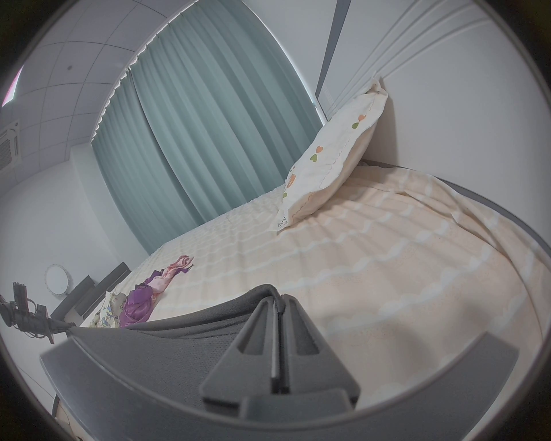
z offset the spot at x=311, y=224 from the spot at x=309, y=257: 9.4cm.
the spot at x=208, y=274 depth estimate: 36.4cm.
direct distance the spot at x=208, y=274–the spot at x=309, y=257: 27.6cm.
